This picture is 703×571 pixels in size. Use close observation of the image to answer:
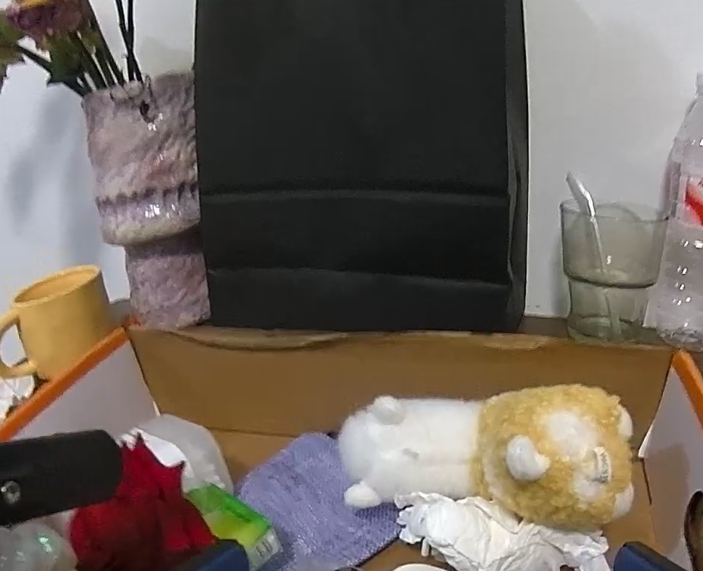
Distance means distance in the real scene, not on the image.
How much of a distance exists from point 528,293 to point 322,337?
250 millimetres

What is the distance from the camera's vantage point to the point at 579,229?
15.56 inches

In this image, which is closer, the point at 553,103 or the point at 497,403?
the point at 497,403

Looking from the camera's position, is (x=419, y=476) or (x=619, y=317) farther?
(x=619, y=317)

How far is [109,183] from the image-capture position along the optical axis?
1.550 ft

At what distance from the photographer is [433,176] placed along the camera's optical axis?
1.227ft

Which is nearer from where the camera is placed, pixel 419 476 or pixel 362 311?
pixel 419 476

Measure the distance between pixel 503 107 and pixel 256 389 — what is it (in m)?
0.230

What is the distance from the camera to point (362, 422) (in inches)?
9.64

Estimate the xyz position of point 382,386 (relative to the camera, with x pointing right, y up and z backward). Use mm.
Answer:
(17, -54, -299)

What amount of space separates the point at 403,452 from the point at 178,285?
0.352m

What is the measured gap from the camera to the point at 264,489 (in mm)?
271

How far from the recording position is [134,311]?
538mm

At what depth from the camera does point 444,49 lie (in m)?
0.344

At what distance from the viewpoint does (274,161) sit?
42.4 cm

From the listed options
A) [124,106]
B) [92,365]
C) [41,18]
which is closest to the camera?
[92,365]

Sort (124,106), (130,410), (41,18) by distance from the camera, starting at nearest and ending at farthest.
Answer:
(130,410), (41,18), (124,106)

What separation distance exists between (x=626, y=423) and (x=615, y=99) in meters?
0.328

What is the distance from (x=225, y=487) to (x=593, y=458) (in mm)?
168

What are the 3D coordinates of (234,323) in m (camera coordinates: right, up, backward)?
(-0.101, -0.030, -0.479)

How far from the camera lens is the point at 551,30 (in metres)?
0.413

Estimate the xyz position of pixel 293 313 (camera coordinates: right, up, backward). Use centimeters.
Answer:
(-4.6, -2.2, -45.3)

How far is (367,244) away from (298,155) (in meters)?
0.086
